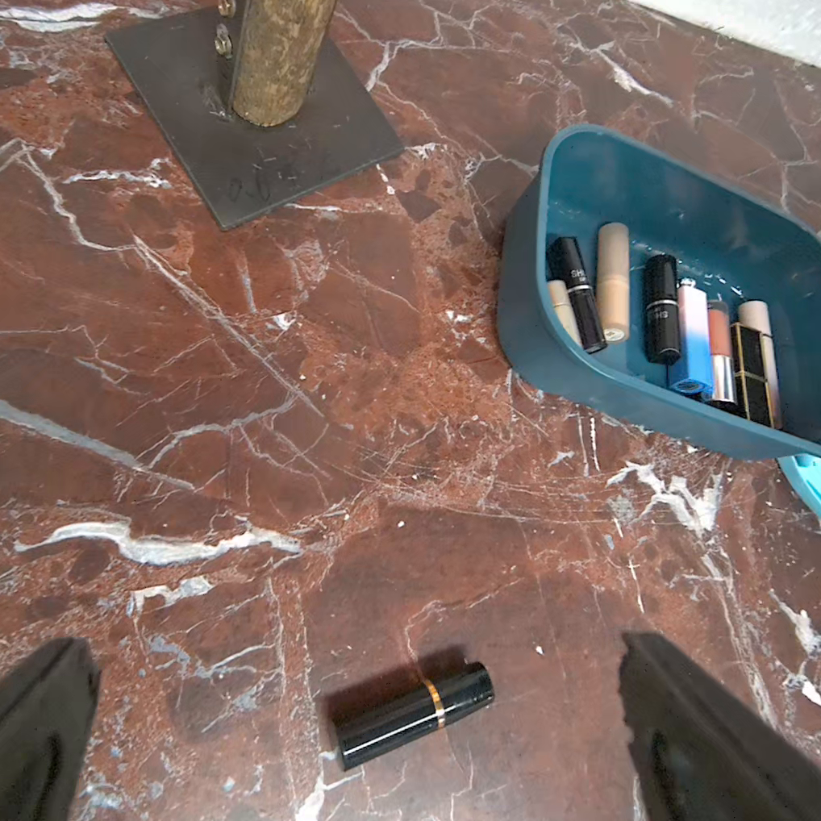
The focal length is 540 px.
To grab the black lipstick seen at (414, 713), do I steer left or right? -> right
remaining gripper advance to the storage box seen at (528, 310), in centimeters? Digits only. -> 21.9
Where's the storage box seen at (528, 310) relative to the claw, left or right? -> right
fingertips to the black lipstick seen at (414, 713), forward component along the gripper's pointing direction only, in centimeters? Digits only. -> 8.9
Robot, how far up or down in your own frame do you need to shift to line up with the black lipstick seen at (414, 713), in centimeters? Digits only. Positive means up. -> -15.8
